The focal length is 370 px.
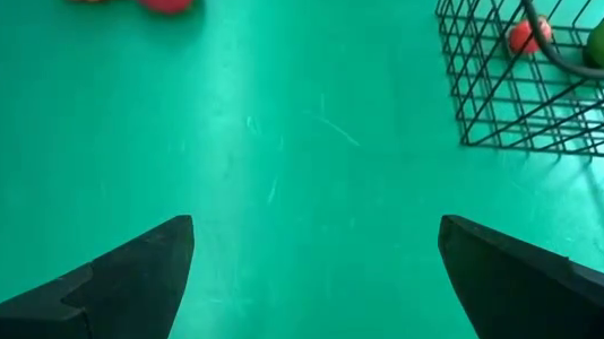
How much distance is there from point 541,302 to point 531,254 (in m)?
0.011

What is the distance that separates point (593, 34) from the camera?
358 millimetres

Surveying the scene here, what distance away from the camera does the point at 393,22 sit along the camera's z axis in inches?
14.57

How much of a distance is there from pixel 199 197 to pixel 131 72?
0.131 metres

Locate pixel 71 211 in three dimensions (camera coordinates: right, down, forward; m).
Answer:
(-0.160, 0.029, 0.250)

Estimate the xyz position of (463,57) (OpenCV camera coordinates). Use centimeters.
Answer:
(15.2, -10.6, 35.4)

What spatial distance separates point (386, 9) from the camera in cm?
37.8

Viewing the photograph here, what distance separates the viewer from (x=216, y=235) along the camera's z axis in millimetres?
255

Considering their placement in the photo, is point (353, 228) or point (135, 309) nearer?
point (135, 309)

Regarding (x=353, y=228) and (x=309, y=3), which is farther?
(x=309, y=3)

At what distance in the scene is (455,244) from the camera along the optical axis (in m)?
0.100

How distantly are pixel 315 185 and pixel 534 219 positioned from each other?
0.173m

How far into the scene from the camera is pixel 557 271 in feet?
0.234

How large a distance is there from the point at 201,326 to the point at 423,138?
8.72 inches

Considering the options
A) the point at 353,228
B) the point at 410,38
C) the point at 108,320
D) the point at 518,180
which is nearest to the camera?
the point at 108,320

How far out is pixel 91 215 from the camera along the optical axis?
251 millimetres

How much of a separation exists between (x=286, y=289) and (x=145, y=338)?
174mm

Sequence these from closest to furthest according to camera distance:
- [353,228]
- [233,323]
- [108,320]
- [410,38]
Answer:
1. [108,320]
2. [233,323]
3. [353,228]
4. [410,38]

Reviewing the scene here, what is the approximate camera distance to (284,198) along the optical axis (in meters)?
0.273

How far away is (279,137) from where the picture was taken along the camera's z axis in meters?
0.296

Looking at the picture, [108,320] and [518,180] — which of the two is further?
[518,180]

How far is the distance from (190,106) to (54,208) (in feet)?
0.405

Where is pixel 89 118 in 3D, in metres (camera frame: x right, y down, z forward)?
(-0.167, -0.041, 0.285)
